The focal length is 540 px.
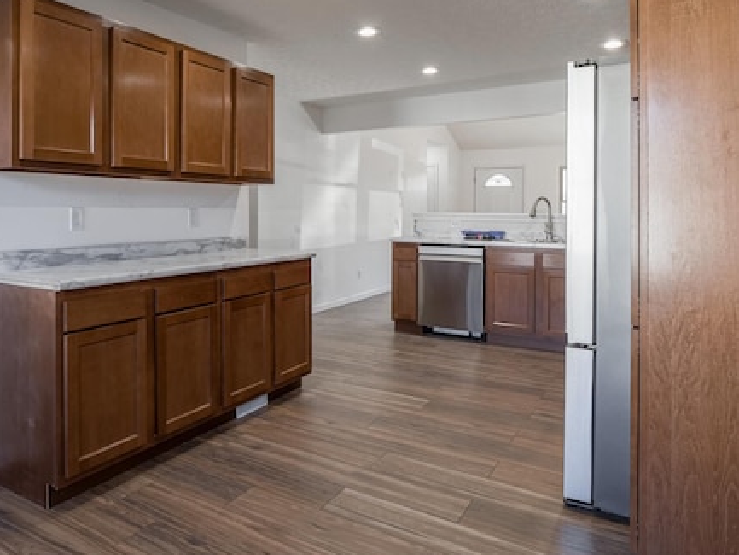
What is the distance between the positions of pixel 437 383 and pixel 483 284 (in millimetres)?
1570

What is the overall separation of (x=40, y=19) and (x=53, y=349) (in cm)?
144

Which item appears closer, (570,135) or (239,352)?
(570,135)

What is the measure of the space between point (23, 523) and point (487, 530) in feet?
5.92

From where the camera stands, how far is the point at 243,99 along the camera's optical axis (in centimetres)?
339

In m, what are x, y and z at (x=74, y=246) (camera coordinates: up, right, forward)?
(0.17, -1.58, 2.76)

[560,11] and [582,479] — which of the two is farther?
[560,11]

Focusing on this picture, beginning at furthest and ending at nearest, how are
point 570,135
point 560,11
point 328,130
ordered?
point 328,130
point 560,11
point 570,135

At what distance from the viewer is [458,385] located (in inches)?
160

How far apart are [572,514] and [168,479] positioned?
174 centimetres

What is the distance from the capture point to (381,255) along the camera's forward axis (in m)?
8.45

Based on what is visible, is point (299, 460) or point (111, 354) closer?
point (111, 354)

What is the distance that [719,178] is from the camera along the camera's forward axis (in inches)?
61.8

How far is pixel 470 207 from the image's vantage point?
11954 mm

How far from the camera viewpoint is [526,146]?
1121 centimetres

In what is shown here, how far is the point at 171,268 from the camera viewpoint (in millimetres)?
2593

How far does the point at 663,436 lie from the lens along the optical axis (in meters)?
1.71

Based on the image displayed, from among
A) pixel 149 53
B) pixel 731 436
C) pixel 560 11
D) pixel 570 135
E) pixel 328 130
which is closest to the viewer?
pixel 731 436

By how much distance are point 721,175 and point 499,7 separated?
2.25 metres

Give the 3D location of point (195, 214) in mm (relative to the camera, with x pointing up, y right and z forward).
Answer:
(426, -1166, 3503)

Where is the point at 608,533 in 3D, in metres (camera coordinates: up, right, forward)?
(-0.96, 0.90, 2.28)

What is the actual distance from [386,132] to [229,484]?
661 centimetres

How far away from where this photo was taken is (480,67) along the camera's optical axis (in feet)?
15.5
